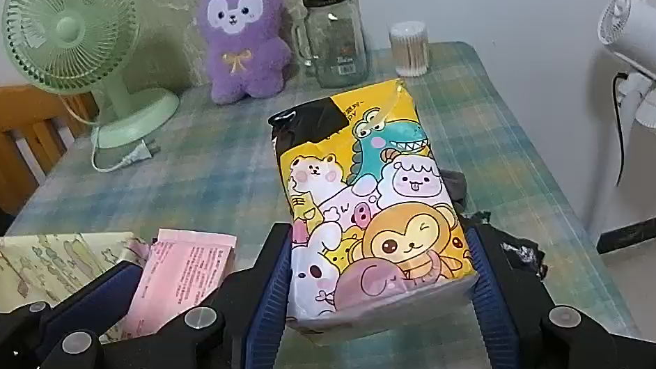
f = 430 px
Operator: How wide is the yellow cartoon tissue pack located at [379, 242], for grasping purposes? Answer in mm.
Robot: 44mm
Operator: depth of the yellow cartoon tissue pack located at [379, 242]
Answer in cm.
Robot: 10.6cm
